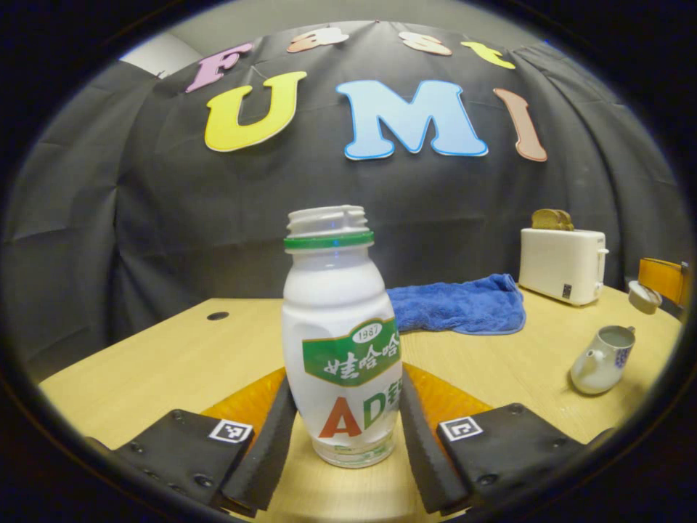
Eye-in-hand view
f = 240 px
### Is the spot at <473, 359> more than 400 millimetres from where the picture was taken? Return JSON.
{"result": false}

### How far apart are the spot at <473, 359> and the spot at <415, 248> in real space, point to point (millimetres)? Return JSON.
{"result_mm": 358}

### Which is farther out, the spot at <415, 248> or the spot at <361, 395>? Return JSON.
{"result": "spot at <415, 248>"}

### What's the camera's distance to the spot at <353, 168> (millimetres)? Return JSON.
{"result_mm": 531}

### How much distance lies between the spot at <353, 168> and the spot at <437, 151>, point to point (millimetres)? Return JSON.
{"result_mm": 225}

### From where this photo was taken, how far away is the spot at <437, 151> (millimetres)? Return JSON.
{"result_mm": 501}

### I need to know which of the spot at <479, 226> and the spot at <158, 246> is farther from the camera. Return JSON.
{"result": "spot at <158, 246>"}

